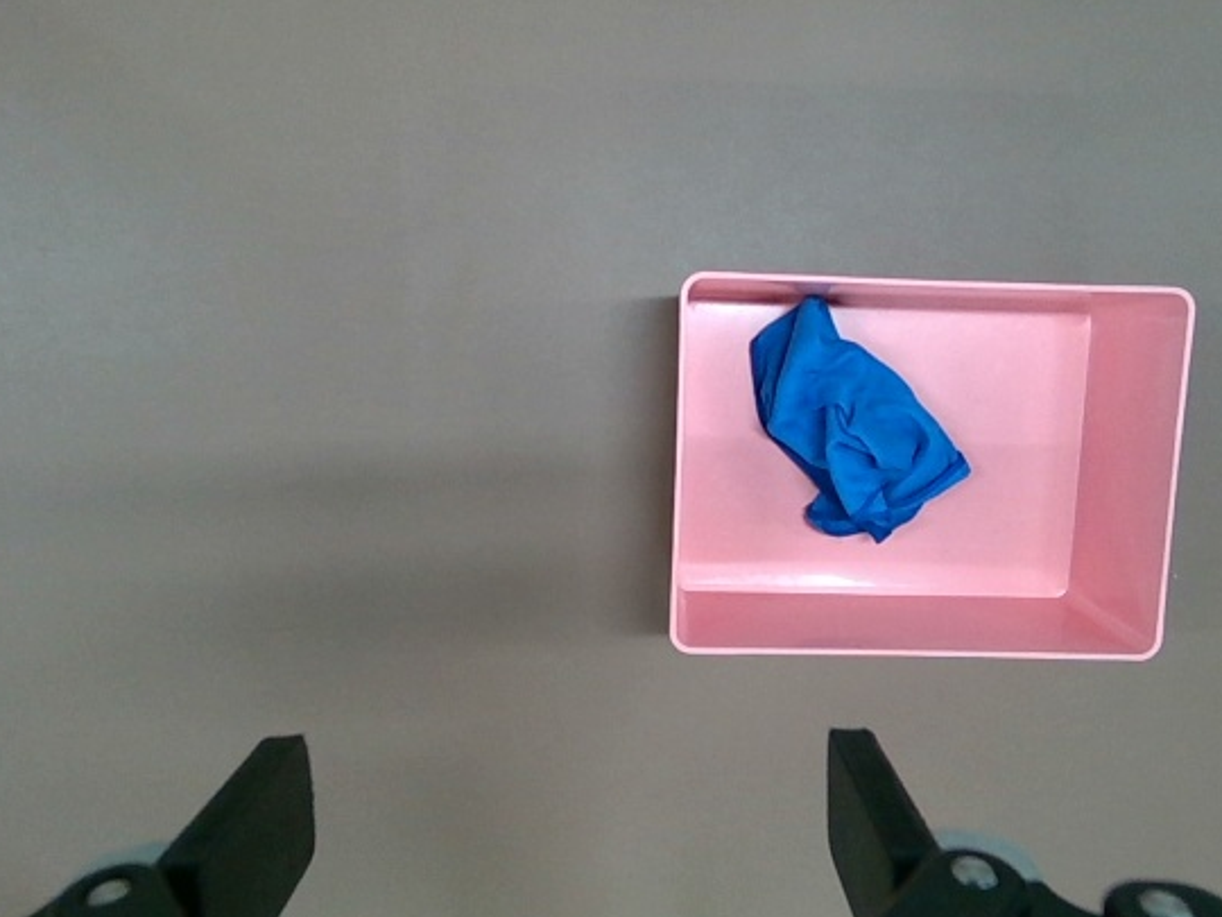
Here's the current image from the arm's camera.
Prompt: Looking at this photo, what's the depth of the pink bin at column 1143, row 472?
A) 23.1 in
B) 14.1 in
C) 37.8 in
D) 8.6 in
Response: A

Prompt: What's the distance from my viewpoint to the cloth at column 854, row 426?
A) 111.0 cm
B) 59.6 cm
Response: B

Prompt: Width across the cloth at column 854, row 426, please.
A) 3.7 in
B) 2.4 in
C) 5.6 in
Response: A

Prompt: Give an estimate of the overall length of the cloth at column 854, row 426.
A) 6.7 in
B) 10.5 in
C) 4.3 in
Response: A

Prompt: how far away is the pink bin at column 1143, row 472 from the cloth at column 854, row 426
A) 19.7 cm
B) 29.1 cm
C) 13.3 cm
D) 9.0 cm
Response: A

